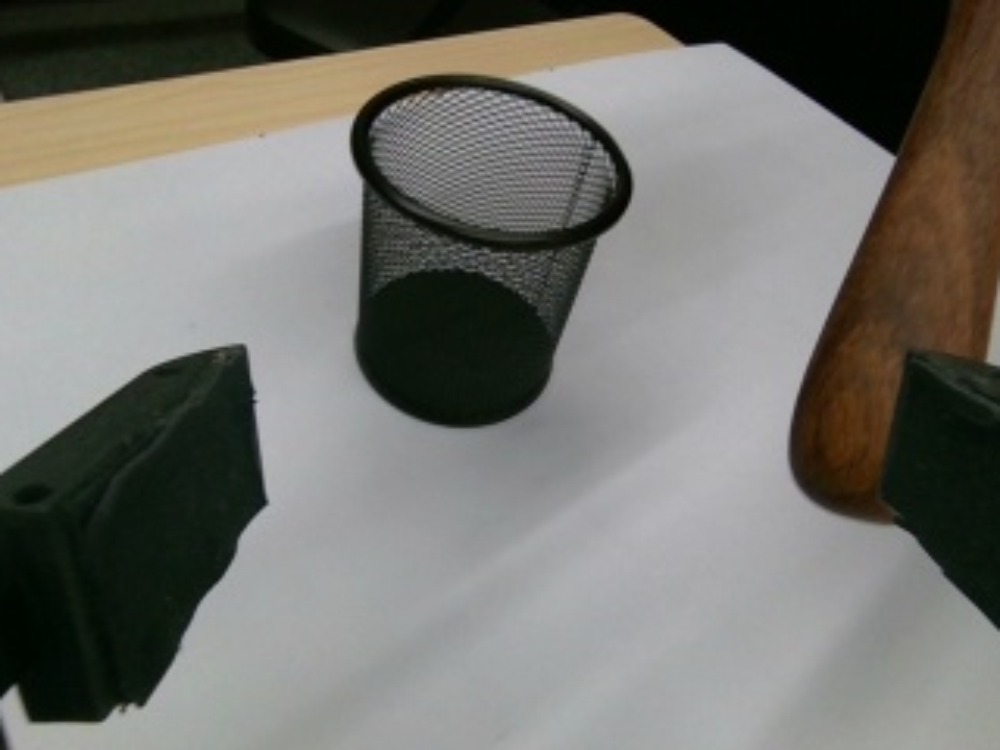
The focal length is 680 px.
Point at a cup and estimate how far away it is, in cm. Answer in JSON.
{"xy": [498, 182], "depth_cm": 27.0}
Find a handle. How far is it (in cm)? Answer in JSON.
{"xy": [917, 295], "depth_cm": 11.6}
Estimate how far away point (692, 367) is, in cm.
31.3
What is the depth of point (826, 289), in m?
0.374
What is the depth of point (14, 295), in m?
0.261
